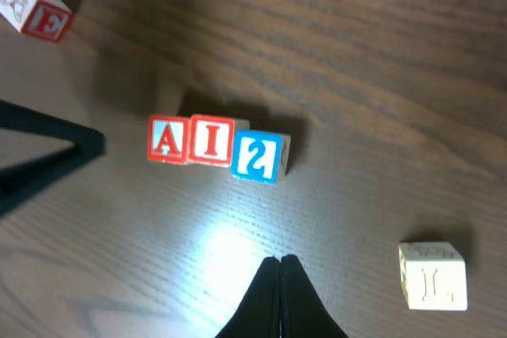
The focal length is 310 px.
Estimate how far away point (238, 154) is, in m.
0.188
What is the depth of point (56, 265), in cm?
27.3
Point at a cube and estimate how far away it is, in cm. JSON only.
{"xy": [39, 18], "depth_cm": 22.3}
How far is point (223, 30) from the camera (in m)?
0.213
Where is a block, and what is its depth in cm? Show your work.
Location: (432, 262)
Endpoints: (431, 242), (434, 309)
Span in pixels = sqrt((434 - 431)^2 + (309 - 242)^2) = 67 px
Actual span: about 3.8 cm
Depth = focal length * actual span / span in pixels = 310 * 3.8 / 67 = 17.6 cm
